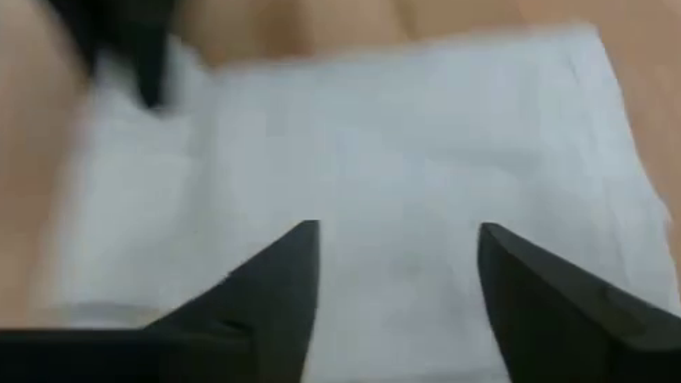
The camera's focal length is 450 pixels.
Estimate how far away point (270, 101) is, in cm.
19.4
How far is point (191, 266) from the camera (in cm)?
16.2
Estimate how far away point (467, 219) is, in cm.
15.9
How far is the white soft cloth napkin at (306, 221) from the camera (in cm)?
16.6
